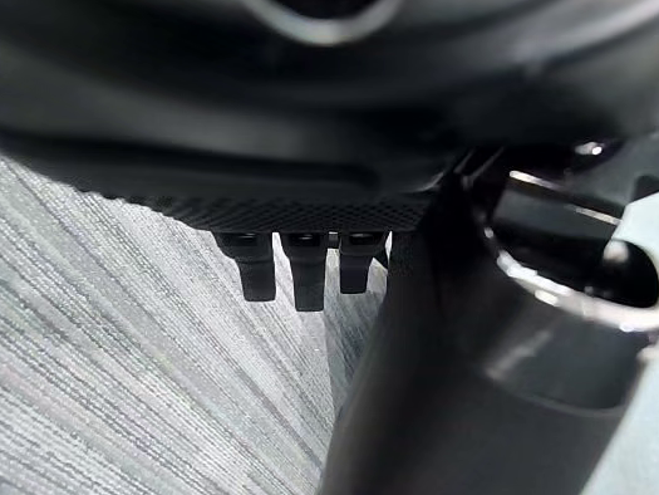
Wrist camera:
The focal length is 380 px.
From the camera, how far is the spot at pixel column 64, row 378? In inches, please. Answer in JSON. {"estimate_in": 9.6}
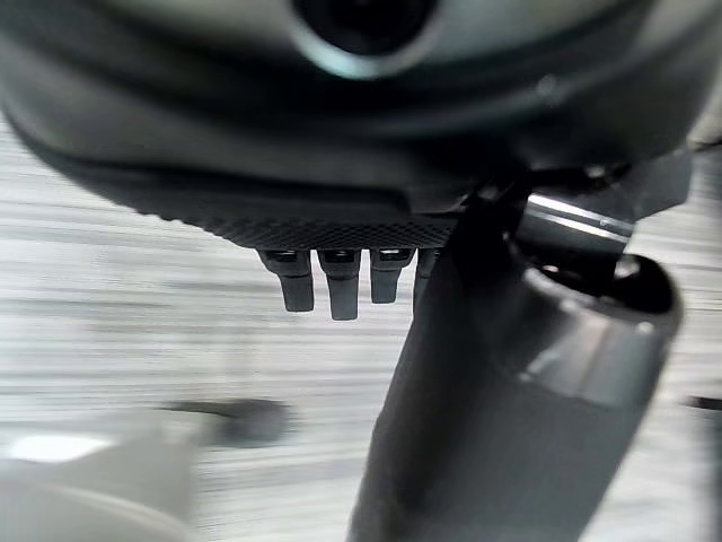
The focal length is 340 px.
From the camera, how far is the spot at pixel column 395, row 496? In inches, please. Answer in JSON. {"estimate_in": 3.2}
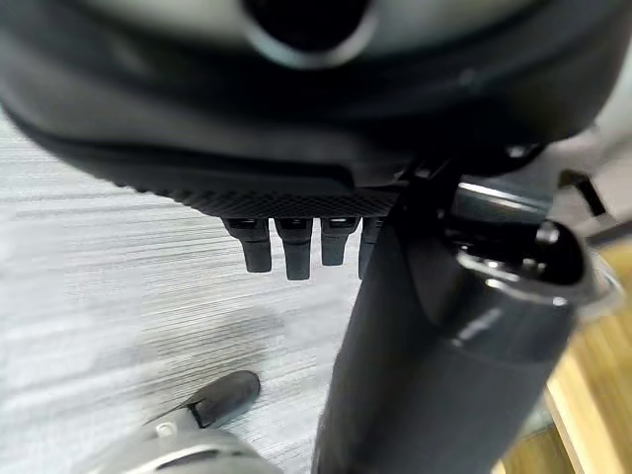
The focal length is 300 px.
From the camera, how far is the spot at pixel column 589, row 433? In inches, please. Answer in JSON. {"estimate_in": 15.5}
